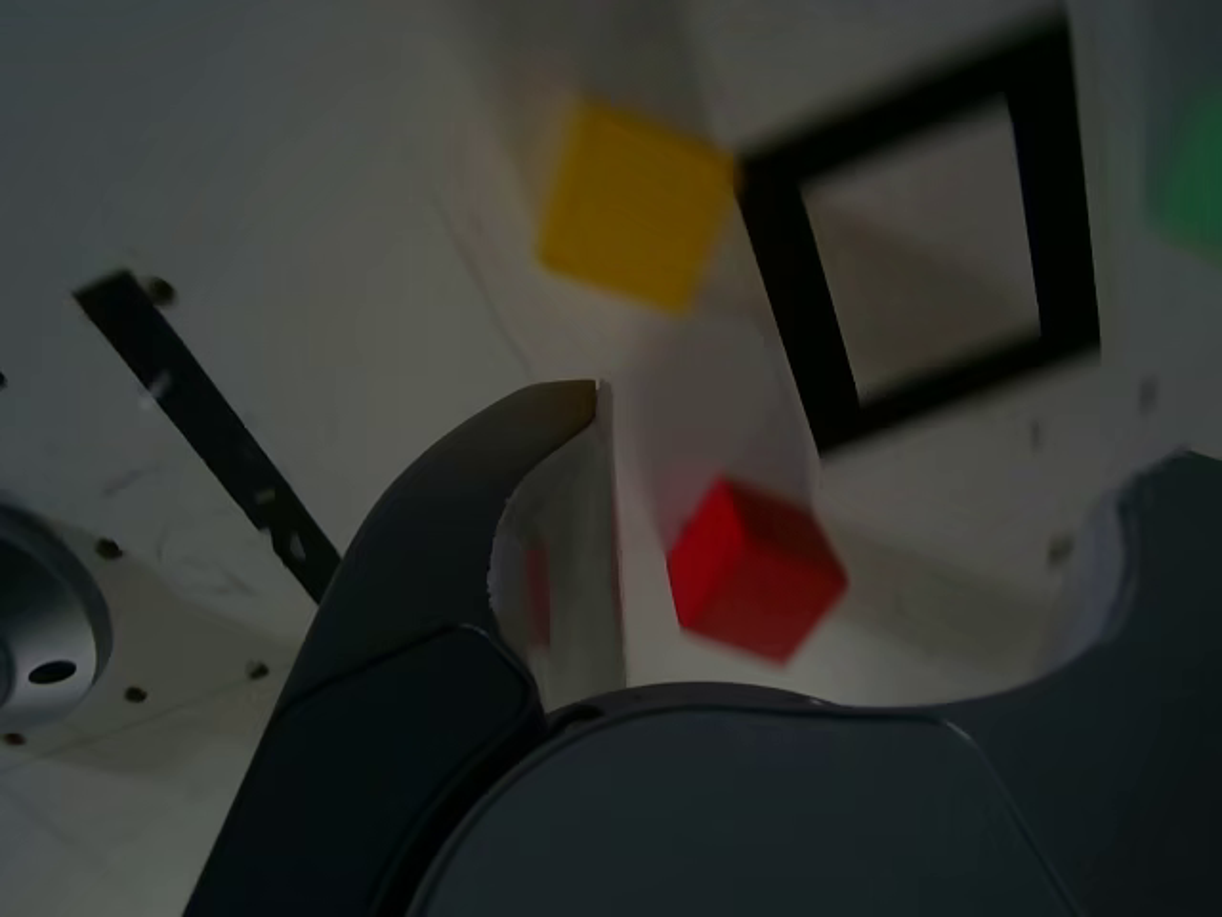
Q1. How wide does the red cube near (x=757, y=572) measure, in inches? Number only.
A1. 2.2

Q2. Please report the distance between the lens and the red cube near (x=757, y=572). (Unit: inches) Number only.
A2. 9.5

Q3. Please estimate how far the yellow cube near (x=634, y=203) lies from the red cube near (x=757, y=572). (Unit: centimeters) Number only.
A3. 12.3

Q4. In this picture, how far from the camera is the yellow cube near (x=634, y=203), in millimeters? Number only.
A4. 177

